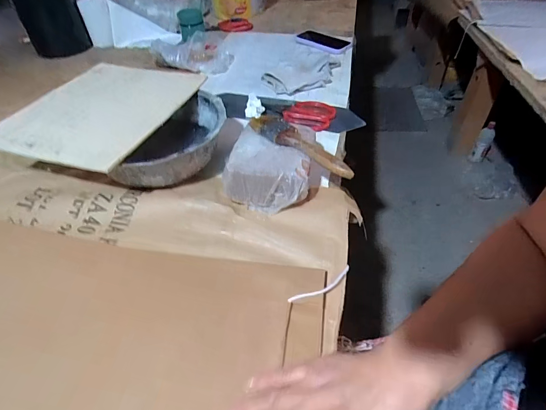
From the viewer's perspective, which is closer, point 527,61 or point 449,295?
point 449,295

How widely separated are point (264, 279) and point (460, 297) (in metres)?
0.193

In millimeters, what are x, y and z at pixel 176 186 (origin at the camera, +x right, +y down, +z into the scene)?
(-147, -28, 490)

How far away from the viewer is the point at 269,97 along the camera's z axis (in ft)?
2.314

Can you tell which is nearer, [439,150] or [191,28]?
[191,28]

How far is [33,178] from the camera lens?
514 millimetres

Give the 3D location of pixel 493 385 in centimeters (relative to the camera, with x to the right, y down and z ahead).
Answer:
(17.7, 14.5, 25.9)

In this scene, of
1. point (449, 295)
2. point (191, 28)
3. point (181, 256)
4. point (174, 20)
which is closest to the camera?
point (449, 295)

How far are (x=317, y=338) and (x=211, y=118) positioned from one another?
1.238 ft

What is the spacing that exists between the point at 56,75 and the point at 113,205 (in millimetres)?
565

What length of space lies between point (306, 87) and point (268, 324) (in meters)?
0.548

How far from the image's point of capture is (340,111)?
646 mm

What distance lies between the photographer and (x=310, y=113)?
63.8cm

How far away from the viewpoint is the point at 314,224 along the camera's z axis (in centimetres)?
43.1

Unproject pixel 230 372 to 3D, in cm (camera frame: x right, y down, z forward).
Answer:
(-3.9, 15.3, 29.5)

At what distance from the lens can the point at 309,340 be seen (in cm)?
31.8

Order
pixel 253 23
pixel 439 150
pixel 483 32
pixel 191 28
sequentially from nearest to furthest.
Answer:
pixel 191 28 → pixel 253 23 → pixel 483 32 → pixel 439 150

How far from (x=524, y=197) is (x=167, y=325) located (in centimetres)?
155.0

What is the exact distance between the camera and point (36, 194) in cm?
48.6

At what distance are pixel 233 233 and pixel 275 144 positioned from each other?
0.144 meters

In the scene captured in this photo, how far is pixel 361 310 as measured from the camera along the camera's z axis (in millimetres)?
1087

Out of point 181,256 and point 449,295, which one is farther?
point 181,256

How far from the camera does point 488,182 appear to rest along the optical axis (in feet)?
4.661
